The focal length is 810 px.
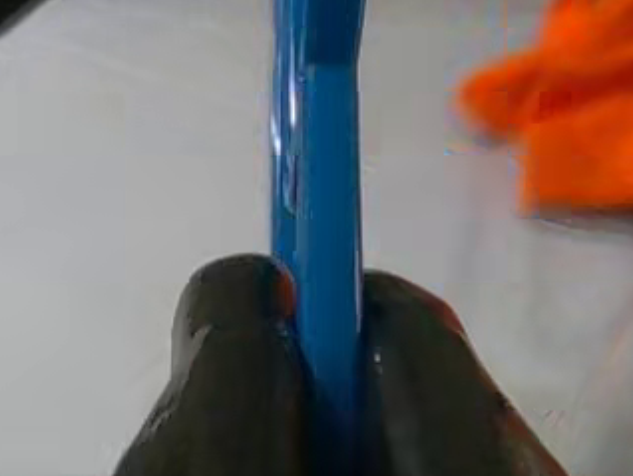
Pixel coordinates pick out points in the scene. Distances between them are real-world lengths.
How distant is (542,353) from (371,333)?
0.664 feet

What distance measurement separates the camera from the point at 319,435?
73 millimetres

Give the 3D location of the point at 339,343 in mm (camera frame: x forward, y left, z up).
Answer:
(76, -2, -10)

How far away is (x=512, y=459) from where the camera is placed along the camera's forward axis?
0.206 feet

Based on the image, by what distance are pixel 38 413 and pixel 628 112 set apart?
0.258 metres

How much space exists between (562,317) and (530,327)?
14 mm

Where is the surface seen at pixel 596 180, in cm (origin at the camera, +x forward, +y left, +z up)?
(32.6, -10.9, 2.3)

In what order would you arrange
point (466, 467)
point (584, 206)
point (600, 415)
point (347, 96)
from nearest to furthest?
1. point (466, 467)
2. point (347, 96)
3. point (600, 415)
4. point (584, 206)

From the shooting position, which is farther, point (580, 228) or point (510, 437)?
point (580, 228)

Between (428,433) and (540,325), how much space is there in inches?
8.89

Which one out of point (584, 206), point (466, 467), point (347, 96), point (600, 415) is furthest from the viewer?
point (584, 206)

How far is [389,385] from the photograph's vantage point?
70 millimetres

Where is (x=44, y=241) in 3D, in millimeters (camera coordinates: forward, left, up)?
(324, 111, -1)

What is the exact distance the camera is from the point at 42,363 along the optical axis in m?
0.252

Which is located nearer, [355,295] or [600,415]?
[355,295]

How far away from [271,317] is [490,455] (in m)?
0.025

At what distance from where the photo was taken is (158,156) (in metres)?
0.412

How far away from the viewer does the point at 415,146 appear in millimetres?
430

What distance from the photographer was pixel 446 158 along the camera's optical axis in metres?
0.413

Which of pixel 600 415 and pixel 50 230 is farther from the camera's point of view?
pixel 50 230

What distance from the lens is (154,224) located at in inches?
13.43

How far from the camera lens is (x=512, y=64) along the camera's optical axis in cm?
39.1
